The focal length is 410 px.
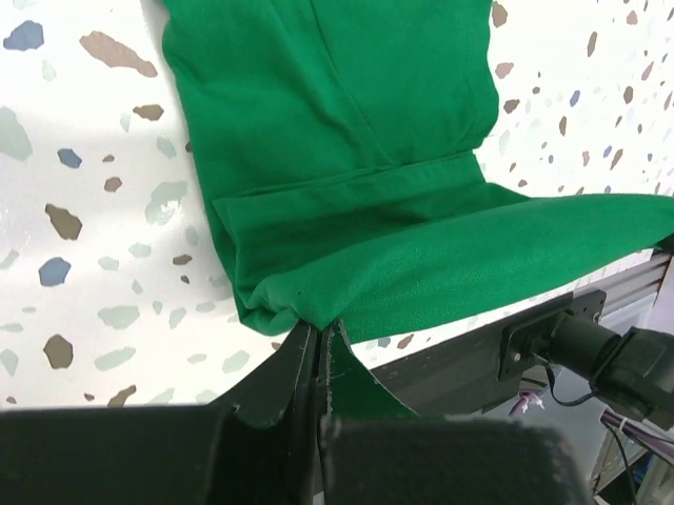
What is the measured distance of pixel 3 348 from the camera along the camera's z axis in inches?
7.84

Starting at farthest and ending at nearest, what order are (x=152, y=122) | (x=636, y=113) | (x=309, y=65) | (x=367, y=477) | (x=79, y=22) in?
(x=636, y=113) > (x=309, y=65) > (x=152, y=122) > (x=79, y=22) > (x=367, y=477)

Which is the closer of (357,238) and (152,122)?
(152,122)

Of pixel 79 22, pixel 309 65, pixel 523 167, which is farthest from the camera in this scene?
pixel 523 167

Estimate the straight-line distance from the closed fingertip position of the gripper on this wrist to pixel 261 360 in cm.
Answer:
15.4

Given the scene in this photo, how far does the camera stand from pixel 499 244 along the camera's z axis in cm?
16.6

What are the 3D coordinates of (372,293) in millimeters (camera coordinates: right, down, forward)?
(10, 14, 150)

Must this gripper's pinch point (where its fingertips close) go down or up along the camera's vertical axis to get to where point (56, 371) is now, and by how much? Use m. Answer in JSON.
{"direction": "down", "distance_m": 0.037}

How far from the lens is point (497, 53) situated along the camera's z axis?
30.4 centimetres

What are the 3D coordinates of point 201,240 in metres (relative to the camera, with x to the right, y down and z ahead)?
(-0.081, -0.009, 0.234)

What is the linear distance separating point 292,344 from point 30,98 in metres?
0.162

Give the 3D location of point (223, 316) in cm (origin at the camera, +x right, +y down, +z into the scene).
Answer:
(-7.6, 3.8, 25.8)

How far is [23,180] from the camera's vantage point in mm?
181

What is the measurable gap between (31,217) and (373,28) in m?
0.205

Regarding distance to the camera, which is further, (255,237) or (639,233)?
(255,237)

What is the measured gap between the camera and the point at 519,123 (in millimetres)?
344

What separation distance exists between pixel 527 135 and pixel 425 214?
146 mm

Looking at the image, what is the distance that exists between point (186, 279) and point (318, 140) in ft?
0.366

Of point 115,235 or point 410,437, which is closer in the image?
point 410,437

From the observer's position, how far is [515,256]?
0.539 ft

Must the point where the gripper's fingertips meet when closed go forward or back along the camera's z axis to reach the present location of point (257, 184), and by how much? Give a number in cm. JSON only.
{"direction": "forward", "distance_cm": 8.2}

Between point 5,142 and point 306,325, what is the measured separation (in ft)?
0.513

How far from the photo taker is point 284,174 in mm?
236

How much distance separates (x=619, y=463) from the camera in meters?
0.912

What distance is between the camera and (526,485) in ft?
0.098

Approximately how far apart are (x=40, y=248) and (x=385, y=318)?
167 mm

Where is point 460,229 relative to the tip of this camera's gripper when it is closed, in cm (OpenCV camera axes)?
(5.6, -3.5, 2.1)
